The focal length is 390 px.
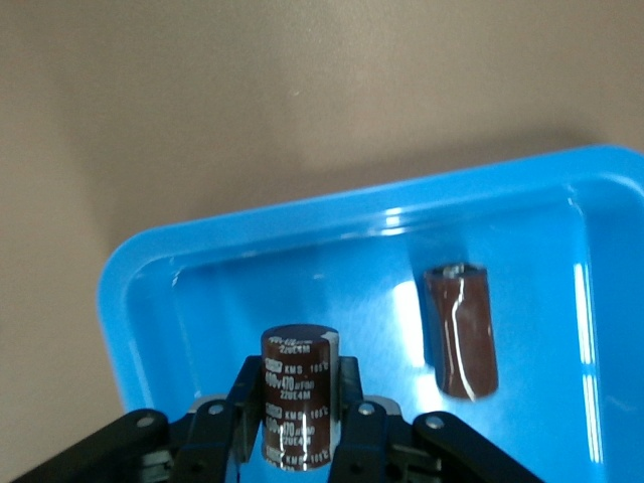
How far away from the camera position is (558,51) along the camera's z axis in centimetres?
18.6

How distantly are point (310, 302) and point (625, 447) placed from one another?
0.604 feet

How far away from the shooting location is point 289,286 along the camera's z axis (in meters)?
0.203

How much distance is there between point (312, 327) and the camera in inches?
5.95

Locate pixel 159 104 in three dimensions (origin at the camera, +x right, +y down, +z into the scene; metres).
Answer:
(-0.082, -0.070, 0.193)

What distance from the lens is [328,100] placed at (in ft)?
0.628

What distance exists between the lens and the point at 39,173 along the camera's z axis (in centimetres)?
19.9

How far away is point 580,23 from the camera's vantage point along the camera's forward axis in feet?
0.604

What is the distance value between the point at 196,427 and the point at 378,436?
5.0 centimetres

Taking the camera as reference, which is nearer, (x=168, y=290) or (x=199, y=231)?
(x=199, y=231)

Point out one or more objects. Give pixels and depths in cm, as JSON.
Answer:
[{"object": "capacitor", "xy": [297, 395], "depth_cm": 13.4}]

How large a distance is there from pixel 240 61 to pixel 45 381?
0.670 ft

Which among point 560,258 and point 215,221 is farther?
point 560,258

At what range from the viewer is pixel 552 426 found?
8.40 inches

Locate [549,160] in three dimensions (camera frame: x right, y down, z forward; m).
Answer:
(0.094, -0.036, 0.162)

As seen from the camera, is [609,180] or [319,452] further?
[609,180]

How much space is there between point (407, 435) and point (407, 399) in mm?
107

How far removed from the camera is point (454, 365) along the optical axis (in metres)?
0.183
